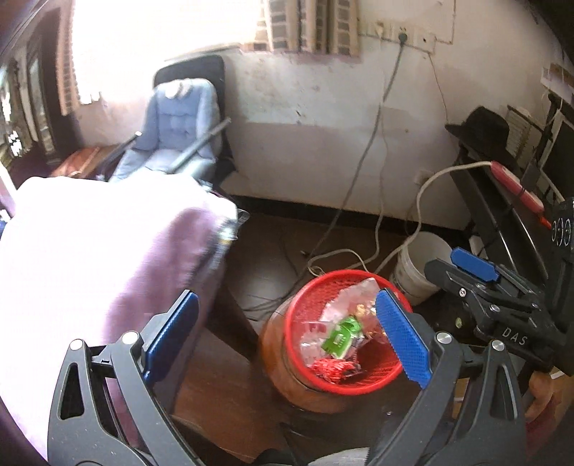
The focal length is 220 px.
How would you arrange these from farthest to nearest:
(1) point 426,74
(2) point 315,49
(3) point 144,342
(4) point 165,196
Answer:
(1) point 426,74 > (2) point 315,49 > (4) point 165,196 > (3) point 144,342

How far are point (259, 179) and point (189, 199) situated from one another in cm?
93.7

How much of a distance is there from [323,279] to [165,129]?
3.043 ft

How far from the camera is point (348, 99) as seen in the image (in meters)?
0.718

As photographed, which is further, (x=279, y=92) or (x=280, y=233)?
(x=280, y=233)

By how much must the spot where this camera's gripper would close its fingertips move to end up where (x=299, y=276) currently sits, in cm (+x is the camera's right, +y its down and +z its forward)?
(5.6, 18.7, 89.4)

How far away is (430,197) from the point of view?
928mm

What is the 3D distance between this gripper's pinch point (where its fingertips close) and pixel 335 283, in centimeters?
26.7

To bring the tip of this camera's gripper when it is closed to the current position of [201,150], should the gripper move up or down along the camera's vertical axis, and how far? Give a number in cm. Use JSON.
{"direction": "up", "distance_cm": 32.4}

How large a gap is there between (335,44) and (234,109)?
0.524m

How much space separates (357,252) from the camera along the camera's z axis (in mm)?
1093

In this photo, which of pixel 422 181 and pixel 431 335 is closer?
pixel 431 335

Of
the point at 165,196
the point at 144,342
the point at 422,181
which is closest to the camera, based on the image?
the point at 144,342

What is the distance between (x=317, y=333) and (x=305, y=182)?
804mm

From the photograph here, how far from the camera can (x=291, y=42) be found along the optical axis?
44.9 centimetres

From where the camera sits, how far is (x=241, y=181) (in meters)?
1.143

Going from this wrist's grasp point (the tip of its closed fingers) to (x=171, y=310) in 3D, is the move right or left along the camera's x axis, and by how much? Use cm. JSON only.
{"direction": "left", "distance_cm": 5.3}

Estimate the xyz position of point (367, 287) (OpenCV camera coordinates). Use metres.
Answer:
(0.139, 0.101, 0.357)

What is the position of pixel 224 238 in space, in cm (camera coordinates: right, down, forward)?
(-6.2, 0.9, 21.2)

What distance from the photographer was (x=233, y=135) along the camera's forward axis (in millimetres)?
942

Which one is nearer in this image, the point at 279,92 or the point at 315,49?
the point at 315,49

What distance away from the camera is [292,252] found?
111.4cm

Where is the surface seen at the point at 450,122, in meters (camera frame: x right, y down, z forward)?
(0.662, -0.432, 0.635)

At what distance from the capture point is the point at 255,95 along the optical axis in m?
0.787

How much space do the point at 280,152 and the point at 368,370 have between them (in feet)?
2.987

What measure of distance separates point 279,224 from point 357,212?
430mm

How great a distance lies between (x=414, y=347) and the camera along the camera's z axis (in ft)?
0.216
